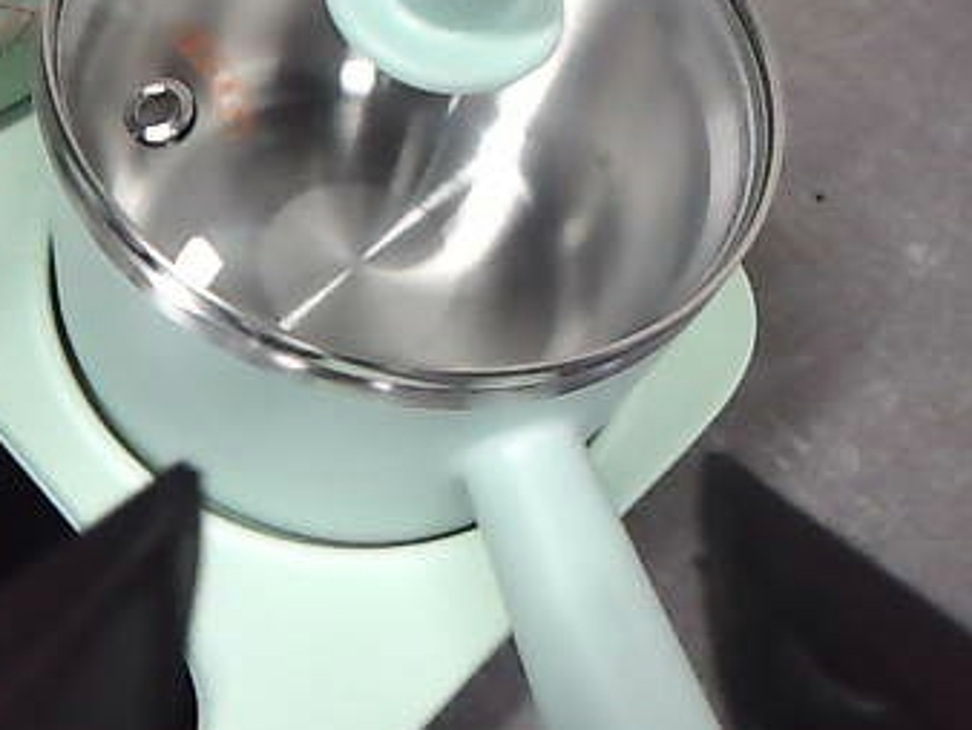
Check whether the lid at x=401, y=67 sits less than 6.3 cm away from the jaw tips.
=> no
